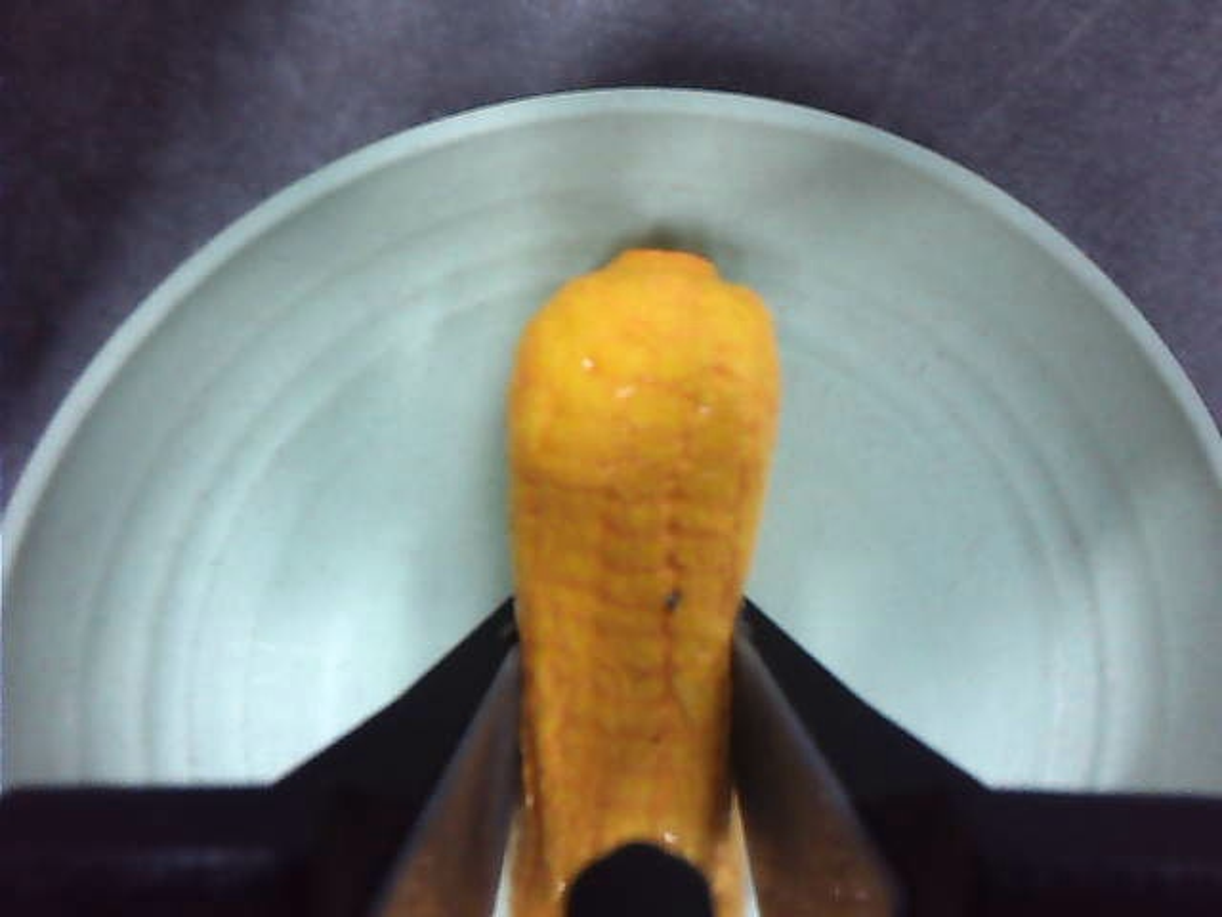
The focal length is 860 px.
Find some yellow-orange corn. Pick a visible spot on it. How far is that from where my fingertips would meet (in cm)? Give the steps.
Where the fingertips would meet: at (625, 621), depth ≈ 13.4 cm
Yellow-orange corn: at (646, 377), depth ≈ 11.1 cm
Forward = object depth − fingertip depth = 11.1 − 13.4 = -2.3 cm
Right of the fingertips ≈ 0.3 cm
Down from the fingertips ≈ -3.6 cm
Total distance = √(forward² + right² + down²) = √((-2.3)² + 0.3² + (-3.6)²) = 4.3 cm
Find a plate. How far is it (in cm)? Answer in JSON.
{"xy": [256, 514], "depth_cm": 14.1}
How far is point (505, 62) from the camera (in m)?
0.143
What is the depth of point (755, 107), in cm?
12.3
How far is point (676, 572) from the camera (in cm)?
11.2
